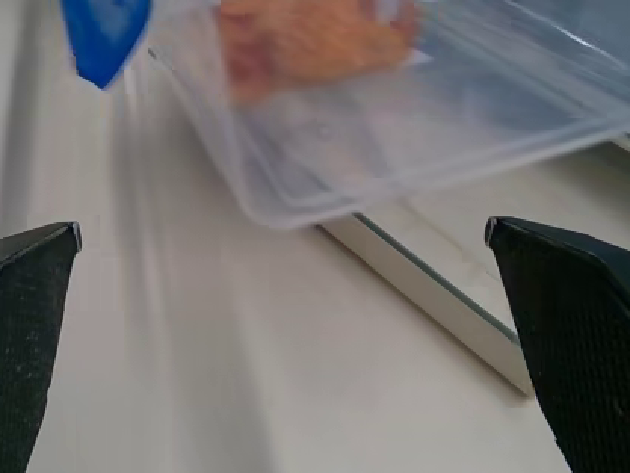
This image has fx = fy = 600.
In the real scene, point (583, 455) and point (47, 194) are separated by 189 mm, point to point.
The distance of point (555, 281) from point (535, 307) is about 7 mm.
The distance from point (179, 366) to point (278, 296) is 40 mm.
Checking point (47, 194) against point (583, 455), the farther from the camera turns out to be point (47, 194).
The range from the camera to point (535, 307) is 91 mm.
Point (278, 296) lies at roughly 199 mm from the camera.
